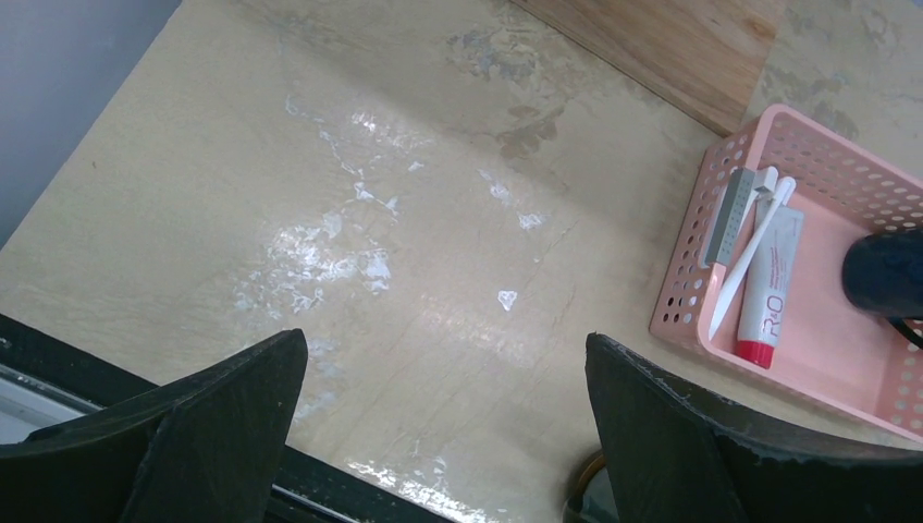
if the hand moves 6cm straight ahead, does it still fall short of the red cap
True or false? true
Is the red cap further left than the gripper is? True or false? false
